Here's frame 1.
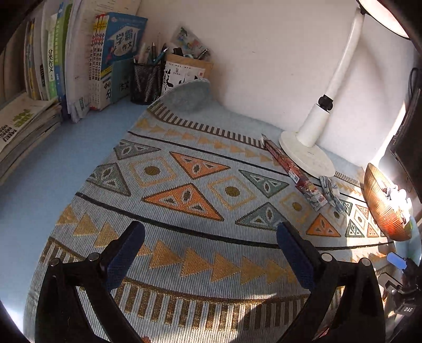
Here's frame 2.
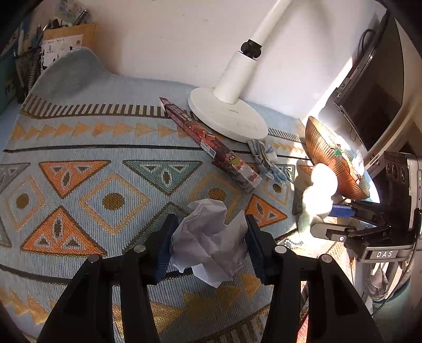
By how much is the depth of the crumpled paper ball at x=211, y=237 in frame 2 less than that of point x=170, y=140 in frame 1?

151 mm

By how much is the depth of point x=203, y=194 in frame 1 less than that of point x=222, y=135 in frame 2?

52 mm

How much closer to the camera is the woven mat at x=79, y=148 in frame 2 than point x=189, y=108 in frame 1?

174 mm

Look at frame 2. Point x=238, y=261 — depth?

88 mm

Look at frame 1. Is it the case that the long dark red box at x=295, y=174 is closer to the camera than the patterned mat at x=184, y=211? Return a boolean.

false

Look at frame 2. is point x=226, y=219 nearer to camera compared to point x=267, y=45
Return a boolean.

true

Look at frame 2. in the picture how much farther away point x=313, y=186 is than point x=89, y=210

75 mm

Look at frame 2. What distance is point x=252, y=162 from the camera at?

221 mm

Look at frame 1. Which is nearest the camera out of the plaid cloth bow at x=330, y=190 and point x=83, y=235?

point x=83, y=235

